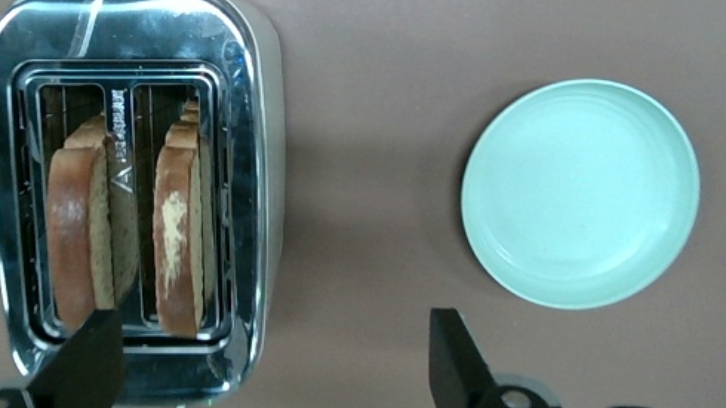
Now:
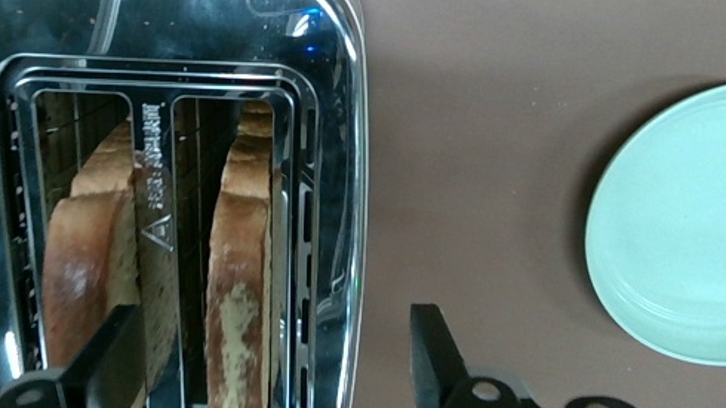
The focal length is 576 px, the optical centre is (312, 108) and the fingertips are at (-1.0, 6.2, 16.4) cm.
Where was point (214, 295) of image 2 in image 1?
[158, 200]
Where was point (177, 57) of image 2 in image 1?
[134, 57]
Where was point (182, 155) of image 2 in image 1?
[140, 133]
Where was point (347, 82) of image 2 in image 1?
[247, 71]
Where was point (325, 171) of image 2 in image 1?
[234, 130]
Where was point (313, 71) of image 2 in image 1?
[224, 64]
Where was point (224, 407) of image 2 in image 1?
[166, 275]
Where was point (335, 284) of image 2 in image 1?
[246, 210]
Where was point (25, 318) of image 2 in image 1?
[27, 258]
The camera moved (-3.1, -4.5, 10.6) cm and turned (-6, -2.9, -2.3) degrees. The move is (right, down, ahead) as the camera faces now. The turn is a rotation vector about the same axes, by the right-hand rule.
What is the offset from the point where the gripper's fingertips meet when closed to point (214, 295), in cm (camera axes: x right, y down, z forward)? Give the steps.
Match in image 1: (158, 200)
Lens distortion: small
Without the rotation = (158, 200) rotated by (6, 2.9, 2.3) degrees = (188, 133)
Parallax in y = 133 − 295 = -162 px
Pixels from centre = 133 − 108 = 25 px
Depth = (focal length × move down − pixels from centre × move ahead) / parallax = (576 × (-4.5) − 25 × 10.6) / (-162) = (-2592 − 265) / (-162) = -2857 / (-162) = 17.6 cm
Right of the camera = (x − centre x) × depth / focal length = (214 − 312) × 17.6 / 576 = -3.0 cm
Down from the camera = (y − centre y) × depth / focal length = (295 − 108) × 17.6 / 576 = 5.7 cm
From the fingertips = (right, down, depth) − fingertips = (-3.0, 5.7, 17.6) − (-1.0, 6.2, 16.4) = (-2.0, -0.5, 1.2) cm
If I closed now, would that point be between the fingertips? maybe
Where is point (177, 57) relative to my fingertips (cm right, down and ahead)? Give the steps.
Match in image 1: (134, 57)
Lens distortion: small
Without the rotation = (134, 57) rotated by (6, 2.9, 2.3) degrees = (166, -10)
Parallax in y = -10 − 57 = -67 px
Pixels from centre = -10 − 108 = -118 px
Depth = (focal length × move down − pixels from centre × move ahead) / parallax = (576 × (-4.5) − (-118) × 10.6) / (-67) = (-2592 − (-1250.8)) / (-67) = -1341.2 / (-67) = 20.0 cm
Right of the camera = (x − centre x) × depth / focal length = (177 − 312) × 20.0 / 576 = -4.7 cm
Down from the camera = (y − centre y) × depth / focal length = (57 − 108) × 20.0 / 576 = -1.8 cm
From the fingertips = (right, down, depth) − fingertips = (-4.7, -1.8, 20.0) − (-1.0, 6.2, 16.4) = (-3.7, -8.0, 3.6) cm
If I closed now, would that point be between the fingertips? no
